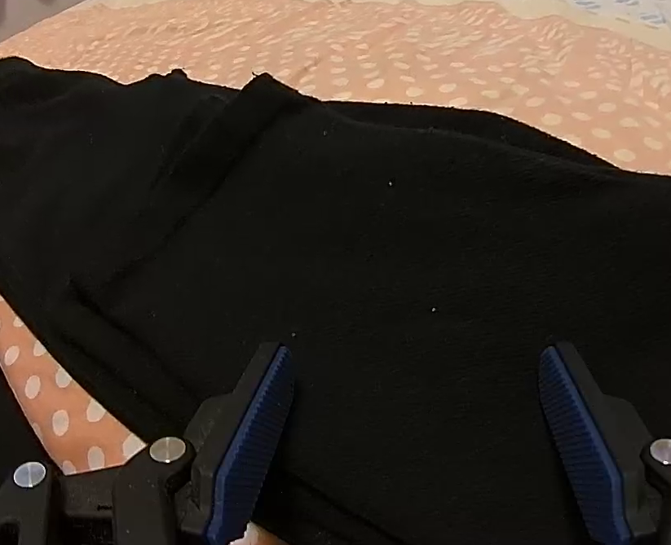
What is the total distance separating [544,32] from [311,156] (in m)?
0.25

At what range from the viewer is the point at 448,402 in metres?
0.11

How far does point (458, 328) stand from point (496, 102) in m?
0.15

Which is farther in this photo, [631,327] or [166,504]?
[631,327]

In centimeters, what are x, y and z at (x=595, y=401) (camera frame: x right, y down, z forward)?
(4.8, 2.6, 8.4)

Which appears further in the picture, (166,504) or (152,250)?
(152,250)

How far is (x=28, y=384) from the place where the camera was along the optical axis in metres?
0.16

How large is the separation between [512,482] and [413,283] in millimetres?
60

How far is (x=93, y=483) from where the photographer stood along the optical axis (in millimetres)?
76

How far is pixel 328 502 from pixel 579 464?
0.06 meters

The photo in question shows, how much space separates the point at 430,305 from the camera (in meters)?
0.13

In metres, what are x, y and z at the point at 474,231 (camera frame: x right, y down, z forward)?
(0.039, -0.011, 0.138)

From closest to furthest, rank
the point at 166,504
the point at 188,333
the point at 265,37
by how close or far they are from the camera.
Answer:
1. the point at 166,504
2. the point at 188,333
3. the point at 265,37

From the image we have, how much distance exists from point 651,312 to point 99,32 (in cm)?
64.4

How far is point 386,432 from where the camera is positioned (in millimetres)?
114

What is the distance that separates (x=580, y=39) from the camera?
29.8cm

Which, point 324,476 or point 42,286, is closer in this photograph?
point 324,476

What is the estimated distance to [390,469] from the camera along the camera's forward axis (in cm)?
10.8

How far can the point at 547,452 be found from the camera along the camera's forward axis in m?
0.10

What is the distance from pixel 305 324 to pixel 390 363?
0.090 ft

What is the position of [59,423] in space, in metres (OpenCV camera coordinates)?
(-0.094, 0.052, 0.146)

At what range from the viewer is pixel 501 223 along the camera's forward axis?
0.445 feet

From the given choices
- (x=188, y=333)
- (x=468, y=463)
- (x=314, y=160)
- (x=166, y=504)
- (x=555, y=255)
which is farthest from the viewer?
(x=314, y=160)
